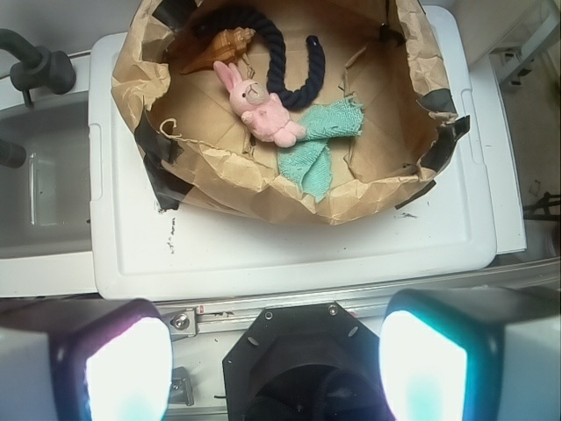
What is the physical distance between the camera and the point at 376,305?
0.284 meters

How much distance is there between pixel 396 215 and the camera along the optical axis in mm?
288

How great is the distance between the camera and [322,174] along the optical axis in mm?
285

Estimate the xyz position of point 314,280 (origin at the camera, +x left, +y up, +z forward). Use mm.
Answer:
(-47, -65, 285)

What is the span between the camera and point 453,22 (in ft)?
0.966

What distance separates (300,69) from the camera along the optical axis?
0.304 meters

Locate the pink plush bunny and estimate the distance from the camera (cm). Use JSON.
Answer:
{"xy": [256, 105], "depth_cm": 26.9}

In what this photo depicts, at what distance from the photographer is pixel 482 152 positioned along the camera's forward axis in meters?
0.290

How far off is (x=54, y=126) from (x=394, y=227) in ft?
1.309

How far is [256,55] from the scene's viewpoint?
0.998 feet

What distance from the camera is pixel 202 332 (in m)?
0.287

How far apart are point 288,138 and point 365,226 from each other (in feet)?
0.380

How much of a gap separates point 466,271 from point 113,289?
0.363m

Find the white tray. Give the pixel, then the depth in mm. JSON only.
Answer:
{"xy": [290, 246], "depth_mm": 288}

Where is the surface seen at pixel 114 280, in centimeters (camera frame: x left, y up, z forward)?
(15.6, -6.7, 29.0)

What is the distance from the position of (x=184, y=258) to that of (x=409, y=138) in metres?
0.253
